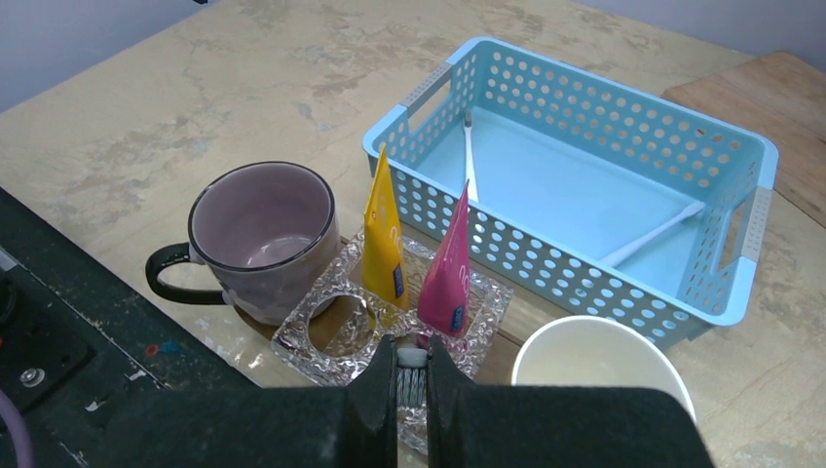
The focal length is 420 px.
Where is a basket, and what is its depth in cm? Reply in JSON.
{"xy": [597, 158], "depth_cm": 45.6}
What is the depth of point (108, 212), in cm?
40.7
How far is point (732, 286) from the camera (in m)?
0.275
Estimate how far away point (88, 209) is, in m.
0.409
